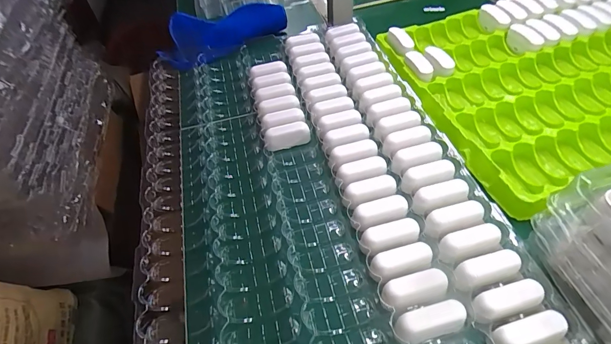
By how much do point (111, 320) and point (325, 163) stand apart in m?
0.827

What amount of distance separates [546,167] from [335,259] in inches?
11.32

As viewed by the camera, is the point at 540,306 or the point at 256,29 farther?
the point at 256,29

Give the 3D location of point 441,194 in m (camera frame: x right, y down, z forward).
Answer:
(0.153, 0.026, 0.390)

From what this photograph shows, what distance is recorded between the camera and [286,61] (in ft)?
1.979

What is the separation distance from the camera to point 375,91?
0.507m

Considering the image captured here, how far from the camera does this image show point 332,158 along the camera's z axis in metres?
0.442

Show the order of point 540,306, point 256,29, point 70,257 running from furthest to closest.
point 70,257 → point 256,29 → point 540,306

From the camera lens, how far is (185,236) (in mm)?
405

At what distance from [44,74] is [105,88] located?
274 mm

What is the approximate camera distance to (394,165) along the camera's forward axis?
16.80 inches

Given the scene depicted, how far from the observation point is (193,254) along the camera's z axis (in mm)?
386

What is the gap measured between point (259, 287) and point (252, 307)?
21 millimetres

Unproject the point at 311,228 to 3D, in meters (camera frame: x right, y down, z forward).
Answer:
(0.008, 0.066, 0.402)

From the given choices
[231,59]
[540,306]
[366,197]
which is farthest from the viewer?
[231,59]

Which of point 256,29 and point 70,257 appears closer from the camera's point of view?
point 256,29

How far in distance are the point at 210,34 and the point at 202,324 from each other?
58.9 cm

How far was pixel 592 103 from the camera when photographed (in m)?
0.496

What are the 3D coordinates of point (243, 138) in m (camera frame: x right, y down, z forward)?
(-0.089, -0.048, 0.501)

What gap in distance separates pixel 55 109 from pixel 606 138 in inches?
40.94

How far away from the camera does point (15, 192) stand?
64.5cm

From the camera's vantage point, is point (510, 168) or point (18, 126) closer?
point (510, 168)

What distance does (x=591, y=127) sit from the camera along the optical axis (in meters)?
0.439
